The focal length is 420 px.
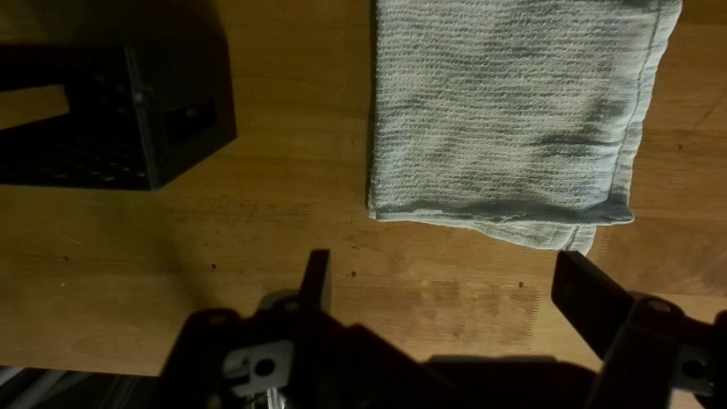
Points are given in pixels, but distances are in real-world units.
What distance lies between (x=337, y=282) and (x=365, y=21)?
0.238 metres

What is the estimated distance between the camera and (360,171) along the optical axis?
1.202 ft

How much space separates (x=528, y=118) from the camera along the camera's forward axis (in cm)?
32.8

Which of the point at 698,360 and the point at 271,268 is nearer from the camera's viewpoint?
the point at 698,360

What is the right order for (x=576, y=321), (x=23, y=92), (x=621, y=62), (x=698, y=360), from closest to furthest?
(x=698, y=360), (x=576, y=321), (x=621, y=62), (x=23, y=92)

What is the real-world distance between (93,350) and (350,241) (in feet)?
1.100

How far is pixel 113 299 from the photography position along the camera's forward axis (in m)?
0.444

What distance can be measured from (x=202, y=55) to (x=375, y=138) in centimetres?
14.2

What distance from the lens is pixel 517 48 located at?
30.9 centimetres

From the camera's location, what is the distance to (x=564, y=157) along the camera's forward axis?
0.333 metres

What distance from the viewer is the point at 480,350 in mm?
436

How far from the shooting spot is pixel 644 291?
394 millimetres

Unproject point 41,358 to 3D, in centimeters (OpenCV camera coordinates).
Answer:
(-38.0, 17.8, 49.0)

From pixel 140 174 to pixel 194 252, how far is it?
0.191 metres

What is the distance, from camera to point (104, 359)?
48.3 centimetres

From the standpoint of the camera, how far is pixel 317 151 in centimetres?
36.2

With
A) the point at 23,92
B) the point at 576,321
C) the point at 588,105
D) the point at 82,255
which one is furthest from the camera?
the point at 82,255

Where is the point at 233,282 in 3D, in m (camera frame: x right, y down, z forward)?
(-0.134, 0.077, 0.424)

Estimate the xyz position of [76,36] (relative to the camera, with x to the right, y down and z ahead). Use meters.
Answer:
(-0.233, -0.138, 0.338)

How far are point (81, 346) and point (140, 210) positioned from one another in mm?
206

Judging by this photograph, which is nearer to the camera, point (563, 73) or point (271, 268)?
point (563, 73)

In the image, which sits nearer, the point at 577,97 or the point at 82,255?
the point at 577,97

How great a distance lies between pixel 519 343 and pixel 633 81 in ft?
0.873
